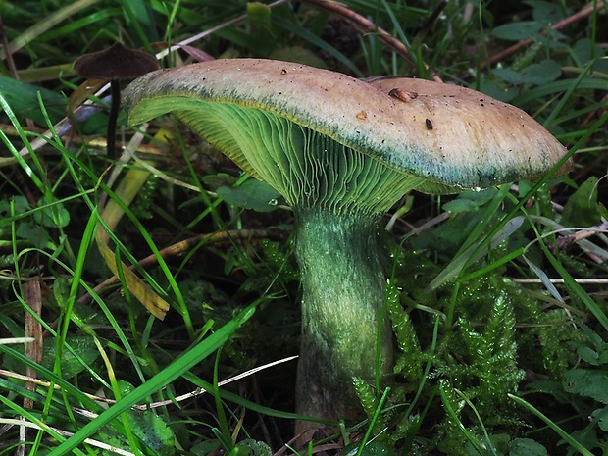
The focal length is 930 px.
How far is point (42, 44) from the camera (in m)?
0.239
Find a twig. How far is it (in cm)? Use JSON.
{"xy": [182, 249], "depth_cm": 20.1}
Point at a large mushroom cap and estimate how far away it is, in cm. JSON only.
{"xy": [359, 118], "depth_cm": 13.9}
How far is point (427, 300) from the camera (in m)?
0.186
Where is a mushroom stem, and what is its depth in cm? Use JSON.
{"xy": [338, 313], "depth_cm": 17.3}
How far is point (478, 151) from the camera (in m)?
0.144
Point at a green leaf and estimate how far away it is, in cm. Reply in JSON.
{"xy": [251, 195], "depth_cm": 20.1}
